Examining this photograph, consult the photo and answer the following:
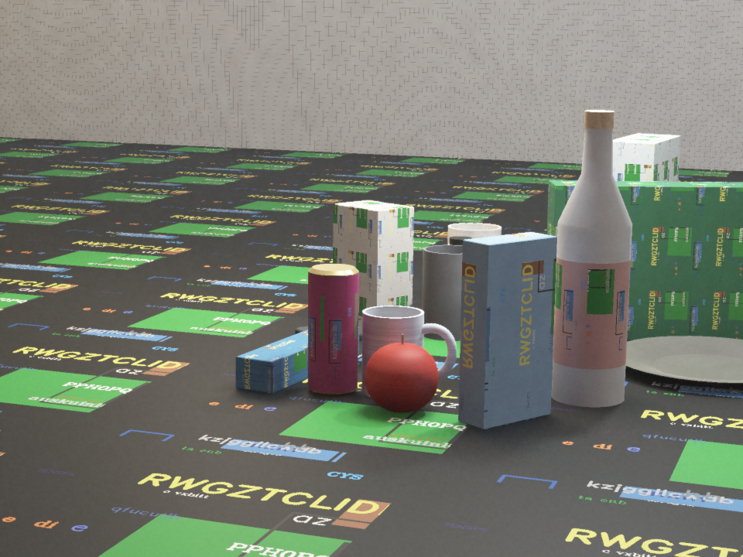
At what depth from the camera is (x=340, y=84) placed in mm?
4179

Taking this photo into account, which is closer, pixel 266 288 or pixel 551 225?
pixel 551 225

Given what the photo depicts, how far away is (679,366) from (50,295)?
89.4 centimetres

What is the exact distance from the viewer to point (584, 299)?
1.436 metres

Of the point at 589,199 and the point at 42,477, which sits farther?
the point at 589,199

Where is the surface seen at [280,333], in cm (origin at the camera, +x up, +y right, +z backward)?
(-7.0, -11.4, -177.5)

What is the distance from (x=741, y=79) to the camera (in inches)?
149.41

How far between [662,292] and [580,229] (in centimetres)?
36.5

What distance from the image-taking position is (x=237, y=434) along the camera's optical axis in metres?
1.343

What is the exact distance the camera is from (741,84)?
12.457 feet

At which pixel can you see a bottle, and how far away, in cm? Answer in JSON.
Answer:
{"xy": [592, 279], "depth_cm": 143.0}

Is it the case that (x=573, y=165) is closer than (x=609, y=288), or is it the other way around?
(x=609, y=288)

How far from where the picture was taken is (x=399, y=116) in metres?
4.134

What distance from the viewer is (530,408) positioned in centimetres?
140.5

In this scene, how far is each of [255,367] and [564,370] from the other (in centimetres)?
32.4

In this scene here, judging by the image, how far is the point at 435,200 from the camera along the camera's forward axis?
3.112 metres

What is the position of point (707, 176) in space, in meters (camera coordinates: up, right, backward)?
(0.265, 0.876, -3.678)

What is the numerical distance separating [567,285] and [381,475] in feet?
1.095
